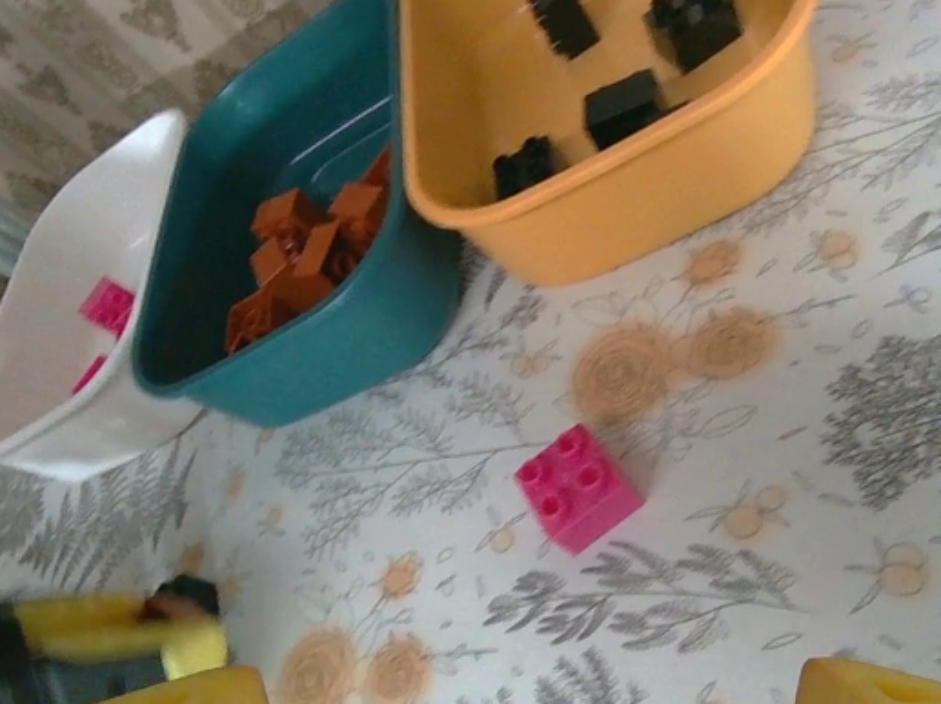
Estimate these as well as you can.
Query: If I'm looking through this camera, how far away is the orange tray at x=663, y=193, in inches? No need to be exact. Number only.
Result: 10
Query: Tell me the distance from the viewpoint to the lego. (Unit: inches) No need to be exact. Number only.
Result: 9
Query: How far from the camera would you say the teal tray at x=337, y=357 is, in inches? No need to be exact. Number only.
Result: 12
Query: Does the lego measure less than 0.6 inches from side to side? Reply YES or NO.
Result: NO
